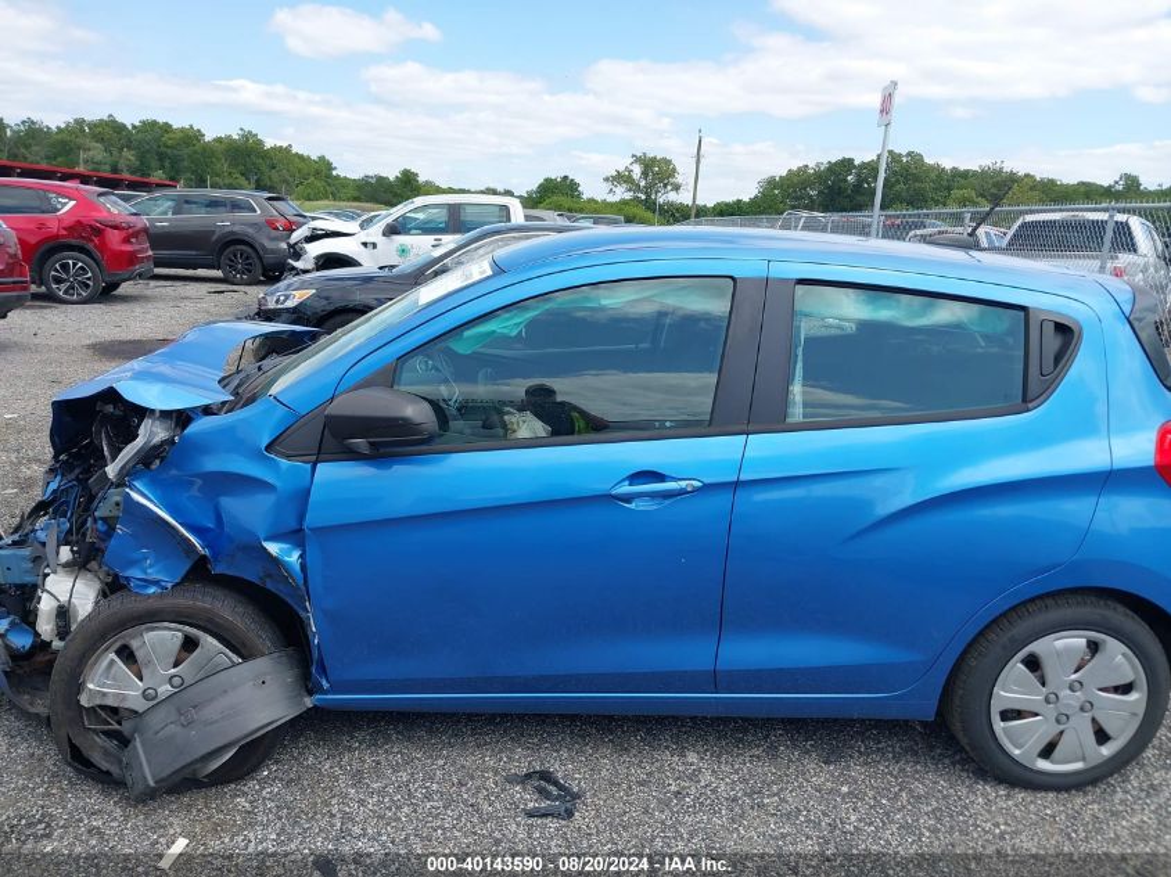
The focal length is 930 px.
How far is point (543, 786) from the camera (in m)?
2.789
